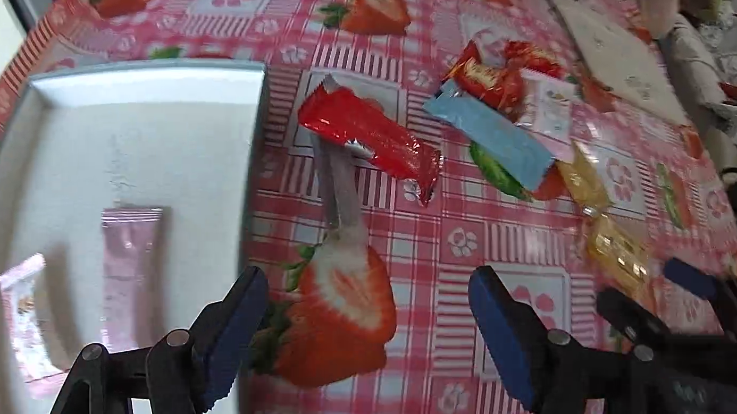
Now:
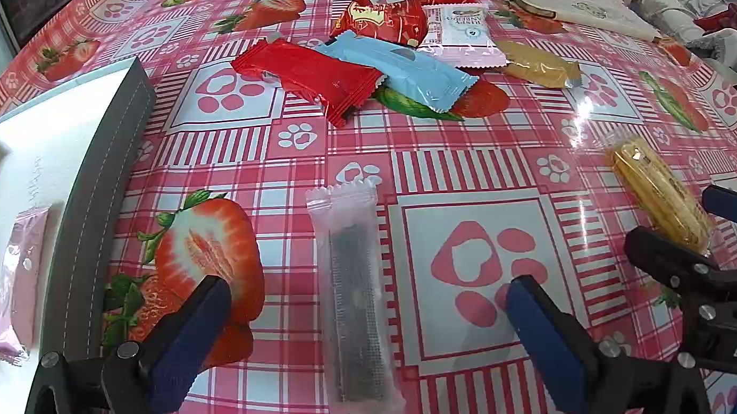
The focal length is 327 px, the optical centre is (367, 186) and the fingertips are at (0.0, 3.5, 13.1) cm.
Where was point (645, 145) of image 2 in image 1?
[639, 239]
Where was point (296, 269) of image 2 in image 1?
[419, 307]
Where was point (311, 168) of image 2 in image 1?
[430, 226]
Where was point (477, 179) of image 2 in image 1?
[532, 255]
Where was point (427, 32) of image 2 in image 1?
[525, 111]
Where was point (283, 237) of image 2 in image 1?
[410, 282]
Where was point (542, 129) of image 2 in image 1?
[579, 219]
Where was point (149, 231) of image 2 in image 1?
[290, 261]
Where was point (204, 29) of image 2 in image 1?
[305, 12]
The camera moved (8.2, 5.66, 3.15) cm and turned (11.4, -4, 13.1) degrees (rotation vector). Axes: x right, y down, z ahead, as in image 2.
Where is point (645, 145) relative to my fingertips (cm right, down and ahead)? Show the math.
Same point in image 1: (639, 239)
Lens distortion: too large to triangulate
Depth ≈ 13.7 cm
Right of the camera ≈ 16.1 cm
Down from the camera ≈ -2.4 cm
From the fingertips = (right, down, depth) - fingertips = (16.1, -2.4, 13.7) - (0.0, 3.5, 13.1) = (16.1, -5.9, 0.6) cm
If I closed now, would that point be between the fingertips? no
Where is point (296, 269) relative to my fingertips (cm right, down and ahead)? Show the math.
Same point in image 1: (419, 307)
Lens distortion: small
Corrected for the turn = (419, 307) rotated by (-11.4, 4, -13.1) degrees = (486, 370)
Disparity in x = 486 - 296 = 190 px
Pixels from centre = 486 - 367 = 119 px
Depth = (focal length × move right - pixels from centre × move ahead) / disparity = (327 × 8.2 - 119 × 3.15) / 190 = (2681.4 - 374.85) / 190 = 2306.55 / 190 = 12.1 cm
Right of the camera = (x - centre x) × depth / focal length = (296 - 367) × 12.1 / 327 = -2.6 cm
Down from the camera = (y - centre y) × depth / focal length = (269 - 186) × 12.1 / 327 = 3.1 cm
From the fingertips = (right, down, depth) - fingertips = (-2.6, 3.1, 12.1) - (0.0, 3.5, 13.1) = (-2.6, -0.4, -1.0) cm
If I closed now, would that point be between the fingertips? maybe
